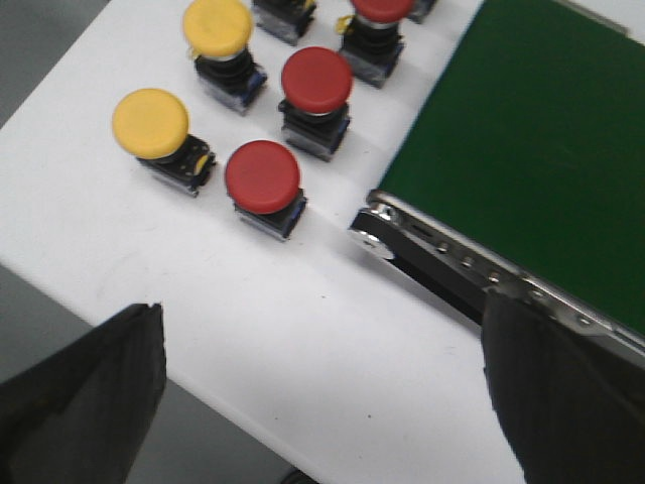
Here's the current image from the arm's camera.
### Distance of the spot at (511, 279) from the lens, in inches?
about 9.6 inches

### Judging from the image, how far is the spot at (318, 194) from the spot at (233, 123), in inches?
about 3.0 inches

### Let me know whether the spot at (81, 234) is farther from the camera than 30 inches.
no

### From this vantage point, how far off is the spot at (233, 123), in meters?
about 0.331 meters

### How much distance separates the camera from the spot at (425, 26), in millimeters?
about 354 millimeters

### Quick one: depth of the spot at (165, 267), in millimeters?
about 304 millimeters

